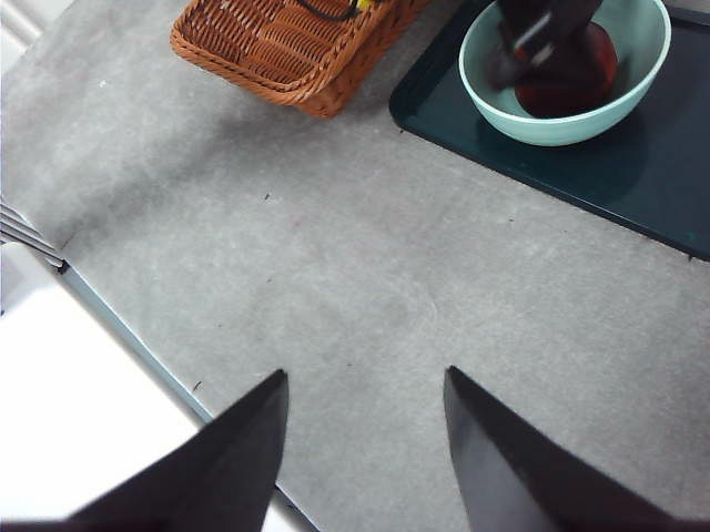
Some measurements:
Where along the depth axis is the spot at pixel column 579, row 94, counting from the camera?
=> That's 31 centimeters.
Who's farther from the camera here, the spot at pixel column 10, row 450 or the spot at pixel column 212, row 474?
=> The spot at pixel column 10, row 450 is further.
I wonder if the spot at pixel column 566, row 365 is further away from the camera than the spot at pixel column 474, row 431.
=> Yes
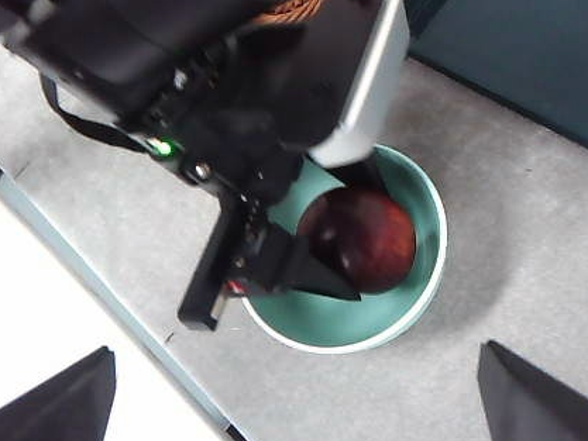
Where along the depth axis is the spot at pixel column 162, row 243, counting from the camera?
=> That's 46 centimeters.
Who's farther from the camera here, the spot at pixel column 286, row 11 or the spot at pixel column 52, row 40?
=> The spot at pixel column 286, row 11 is further.
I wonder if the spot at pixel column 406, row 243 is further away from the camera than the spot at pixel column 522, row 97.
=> No
